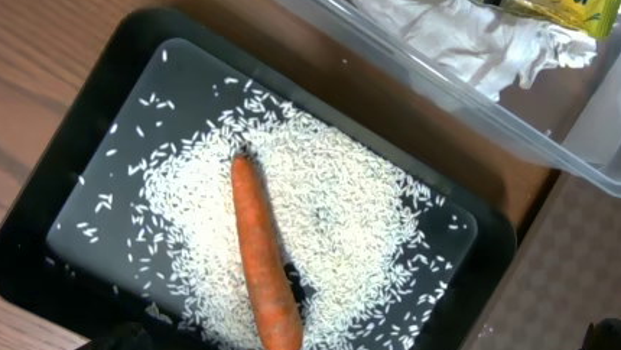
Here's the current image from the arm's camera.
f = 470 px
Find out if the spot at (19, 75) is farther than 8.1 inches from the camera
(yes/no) yes
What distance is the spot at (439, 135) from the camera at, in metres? 0.321 metres
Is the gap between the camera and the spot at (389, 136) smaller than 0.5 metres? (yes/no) yes
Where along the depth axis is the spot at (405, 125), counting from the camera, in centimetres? 31.9 centimetres
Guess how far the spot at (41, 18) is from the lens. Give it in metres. 0.304 metres
